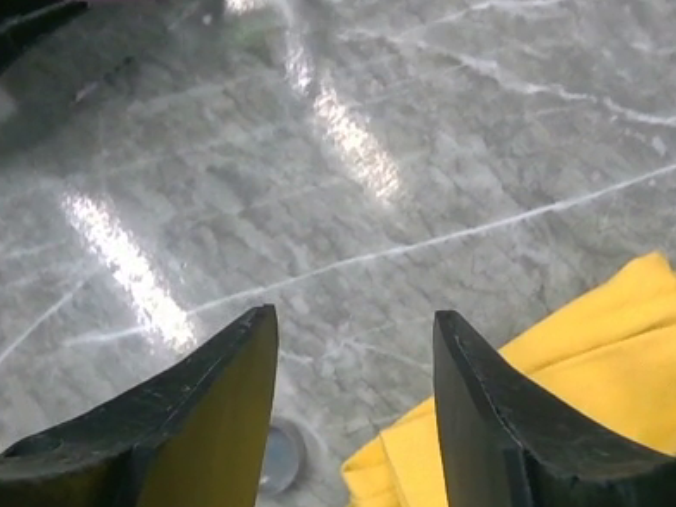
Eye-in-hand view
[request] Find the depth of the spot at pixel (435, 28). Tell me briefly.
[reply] Estimated at 331 mm.
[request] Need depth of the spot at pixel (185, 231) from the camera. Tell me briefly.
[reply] Its depth is about 333 mm.
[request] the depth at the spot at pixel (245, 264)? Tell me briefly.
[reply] Estimated at 328 mm.
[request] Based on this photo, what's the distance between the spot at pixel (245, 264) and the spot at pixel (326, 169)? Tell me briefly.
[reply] About 60 mm apart.
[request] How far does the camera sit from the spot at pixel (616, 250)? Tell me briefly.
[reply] Looks like 310 mm.
